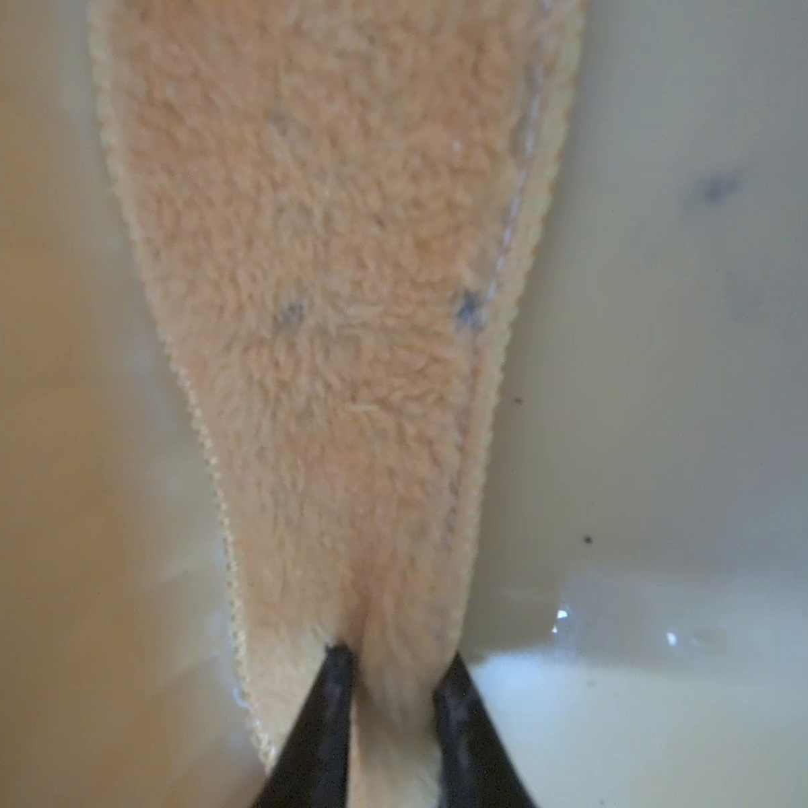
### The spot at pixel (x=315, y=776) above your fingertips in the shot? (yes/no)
no

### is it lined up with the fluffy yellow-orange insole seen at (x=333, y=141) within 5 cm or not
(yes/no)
no

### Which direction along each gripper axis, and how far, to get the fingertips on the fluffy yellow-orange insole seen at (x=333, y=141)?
0.9 cm left, 9.1 cm up, 1.6 cm forward

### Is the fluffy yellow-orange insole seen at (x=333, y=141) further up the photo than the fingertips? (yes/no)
yes

